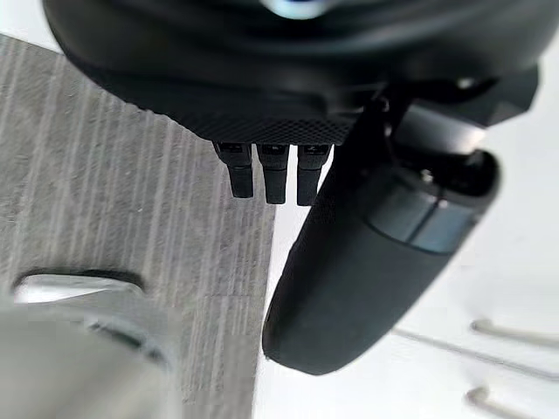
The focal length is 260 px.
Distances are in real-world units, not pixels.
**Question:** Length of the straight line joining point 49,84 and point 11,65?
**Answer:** 66 millimetres

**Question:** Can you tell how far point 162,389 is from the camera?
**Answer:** 151 millimetres

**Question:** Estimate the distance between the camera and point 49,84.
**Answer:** 488 millimetres

